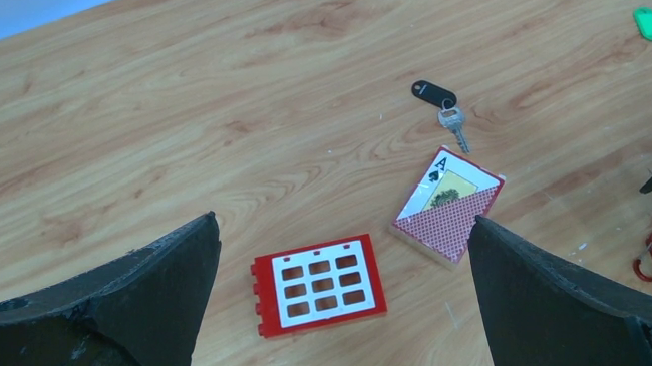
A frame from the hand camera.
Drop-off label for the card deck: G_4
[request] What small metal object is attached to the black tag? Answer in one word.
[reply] Key
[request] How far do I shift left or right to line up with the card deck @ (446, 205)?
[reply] right by 8.6 centimeters
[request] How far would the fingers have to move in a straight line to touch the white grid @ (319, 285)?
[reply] 20.4 centimeters
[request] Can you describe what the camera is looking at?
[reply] The camera looks down at a light wood-grain surface, with two dark gripper fingers reaching in from the lower corners. A red piece with a white grid panel, a deck of cards and a key with a black tag lie on the surface. Parts of a few other items, including something green and something red, show at the right edge.
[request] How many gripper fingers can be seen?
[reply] Two fingers.
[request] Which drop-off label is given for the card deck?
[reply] The drop-off label for the card deck is G_4.
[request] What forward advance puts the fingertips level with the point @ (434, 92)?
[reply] 26.5 centimeters
